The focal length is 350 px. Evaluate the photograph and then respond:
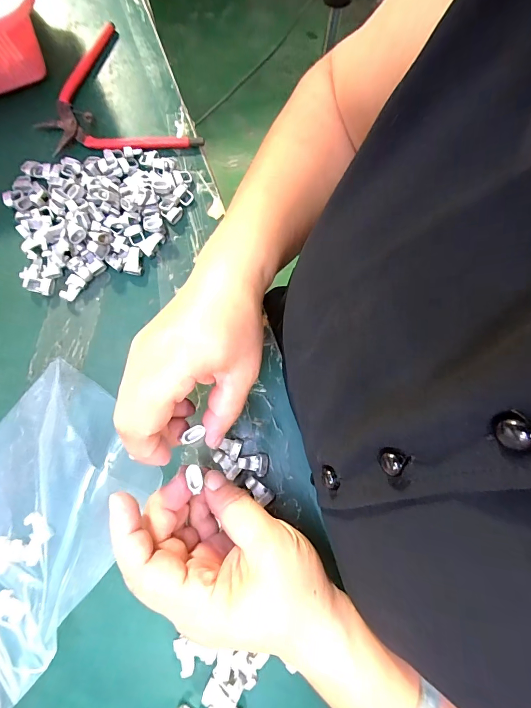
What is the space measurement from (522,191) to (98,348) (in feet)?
0.931

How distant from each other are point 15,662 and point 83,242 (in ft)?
0.998

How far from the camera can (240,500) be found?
0.646 feet

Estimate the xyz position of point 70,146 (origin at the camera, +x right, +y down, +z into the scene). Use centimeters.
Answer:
(-17.7, -18.8, 31.5)

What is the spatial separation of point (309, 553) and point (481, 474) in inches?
4.43

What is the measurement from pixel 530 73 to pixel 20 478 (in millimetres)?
366

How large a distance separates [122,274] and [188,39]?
48.07 inches

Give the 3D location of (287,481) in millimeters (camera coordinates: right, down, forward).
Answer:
(17, 98, 268)

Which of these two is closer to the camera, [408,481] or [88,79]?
[408,481]

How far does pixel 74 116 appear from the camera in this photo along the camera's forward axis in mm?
321

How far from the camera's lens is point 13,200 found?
0.986 ft

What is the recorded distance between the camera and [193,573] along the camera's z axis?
0.170 m

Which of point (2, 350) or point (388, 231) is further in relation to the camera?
point (2, 350)

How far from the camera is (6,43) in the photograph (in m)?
0.280

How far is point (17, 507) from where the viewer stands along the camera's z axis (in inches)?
10.32

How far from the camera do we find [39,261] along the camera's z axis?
291mm

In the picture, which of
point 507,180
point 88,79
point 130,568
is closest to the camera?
point 507,180

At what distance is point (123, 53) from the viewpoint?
341 millimetres

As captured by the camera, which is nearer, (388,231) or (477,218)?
(477,218)

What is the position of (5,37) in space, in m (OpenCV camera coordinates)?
(-0.206, -0.251, 0.276)

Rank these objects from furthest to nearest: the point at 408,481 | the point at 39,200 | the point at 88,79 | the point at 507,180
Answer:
the point at 88,79 > the point at 39,200 > the point at 408,481 > the point at 507,180

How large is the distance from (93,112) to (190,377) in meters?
0.305

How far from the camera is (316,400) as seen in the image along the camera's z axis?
0.582 ft
